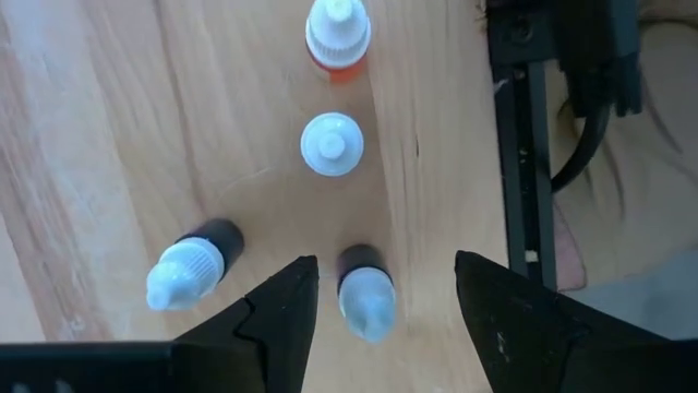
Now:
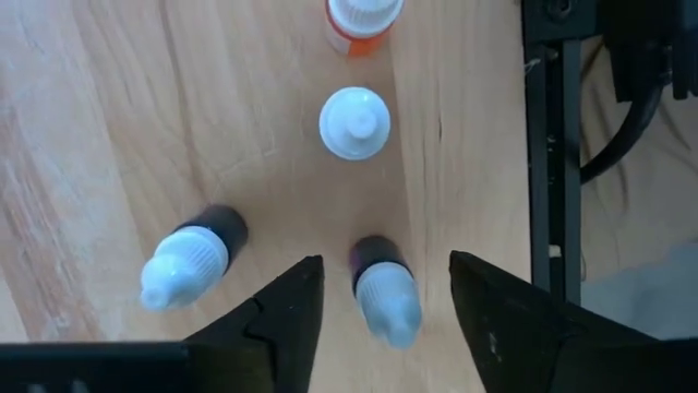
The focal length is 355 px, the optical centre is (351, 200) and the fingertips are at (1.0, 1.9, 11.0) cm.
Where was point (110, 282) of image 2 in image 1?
[120, 289]
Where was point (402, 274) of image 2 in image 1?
[380, 278]
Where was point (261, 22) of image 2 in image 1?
[253, 56]
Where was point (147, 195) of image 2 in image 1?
[153, 209]
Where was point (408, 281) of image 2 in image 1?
[385, 284]
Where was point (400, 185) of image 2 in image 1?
[383, 197]
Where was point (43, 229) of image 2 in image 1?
[61, 243]
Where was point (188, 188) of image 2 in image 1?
[189, 202]
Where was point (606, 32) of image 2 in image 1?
[562, 56]
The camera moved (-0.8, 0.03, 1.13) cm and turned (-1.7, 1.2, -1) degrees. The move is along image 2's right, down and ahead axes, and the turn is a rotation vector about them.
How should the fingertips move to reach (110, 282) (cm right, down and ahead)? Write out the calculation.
Match in image 1: (120, 289)
Lens distortion: small
Corrected for the turn = (120, 289) rotated by (1.7, -1.2, 1) degrees = (109, 275)
Parallax in y = 275 − 282 = -7 px, too small to triangulate
Depth ≈ 12.1 cm
Right of the camera = (x − centre x) × depth / focal length = (110 − 351) × 12.1 / 355 = -8.2 cm
Down from the camera = (y − centre y) × depth / focal length = (282 − 200) × 12.1 / 355 = 2.8 cm
From the fingertips = (right, down, depth) − fingertips = (-8.2, 2.8, 12.1) − (1.0, 1.9, 11.0) = (-9.2, 0.9, 1.1) cm
Between the fingers? no
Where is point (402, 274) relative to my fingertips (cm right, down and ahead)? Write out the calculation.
Match in image 1: (380, 278)
Lens distortion: small
Corrected for the turn = (380, 278) rotated by (1.7, -1.2, 1) degrees = (371, 267)
Parallax in x = 371 − 402 = -31 px
Pixels from centre = 371 − 351 = 20 px
Depth = (focal length × move right − pixels from centre × move ahead) / parallax = (355 × (-0.8) − 20 × 1.13) / (-31) = (-284 − 22.6) / (-31) = -306.6 / (-31) = 9.9 cm
Right of the camera = (x − centre x) × depth / focal length = (402 − 351) × 9.9 / 355 = 1.4 cm
Down from the camera = (y − centre y) × depth / focal length = (274 − 200) × 9.9 / 355 = 2.1 cm
From the fingertips = (right, down, depth) − fingertips = (1.4, 2.1, 9.9) − (1.0, 1.9, 11.0) = (0.4, 0.2, -1.1) cm
Between the fingers? yes
